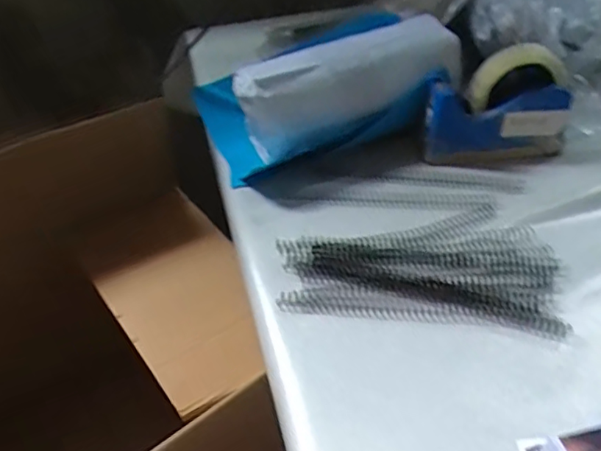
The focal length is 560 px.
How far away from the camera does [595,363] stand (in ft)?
1.444

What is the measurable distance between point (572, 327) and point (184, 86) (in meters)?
0.600

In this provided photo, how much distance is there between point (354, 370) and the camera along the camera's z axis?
0.450 m

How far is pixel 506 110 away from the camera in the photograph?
0.606 meters

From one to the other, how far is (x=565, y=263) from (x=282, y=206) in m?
0.285

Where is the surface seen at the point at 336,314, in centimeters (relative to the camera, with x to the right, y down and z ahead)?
(3.2, 7.9, 49.2)

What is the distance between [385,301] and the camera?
1.621ft

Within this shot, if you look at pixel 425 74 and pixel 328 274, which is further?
pixel 425 74

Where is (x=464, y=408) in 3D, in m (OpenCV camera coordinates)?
(0.127, 0.141, 0.424)

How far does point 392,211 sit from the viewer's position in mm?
585

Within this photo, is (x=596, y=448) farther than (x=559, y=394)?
No

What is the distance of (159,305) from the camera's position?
65.2 centimetres

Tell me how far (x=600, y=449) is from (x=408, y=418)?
156 millimetres

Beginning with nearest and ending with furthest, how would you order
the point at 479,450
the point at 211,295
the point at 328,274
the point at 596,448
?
the point at 596,448 < the point at 479,450 < the point at 328,274 < the point at 211,295

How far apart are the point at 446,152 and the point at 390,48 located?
0.130m

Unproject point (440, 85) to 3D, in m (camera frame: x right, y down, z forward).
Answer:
(0.152, -0.151, 0.604)

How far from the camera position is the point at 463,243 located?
1.774 ft

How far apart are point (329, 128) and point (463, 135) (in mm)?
148

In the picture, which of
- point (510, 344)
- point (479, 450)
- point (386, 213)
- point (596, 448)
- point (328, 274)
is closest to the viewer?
point (596, 448)

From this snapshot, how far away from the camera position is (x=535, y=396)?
1.401ft

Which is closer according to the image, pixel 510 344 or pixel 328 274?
pixel 510 344

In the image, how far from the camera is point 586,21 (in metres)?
0.617

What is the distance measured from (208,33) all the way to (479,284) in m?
0.489
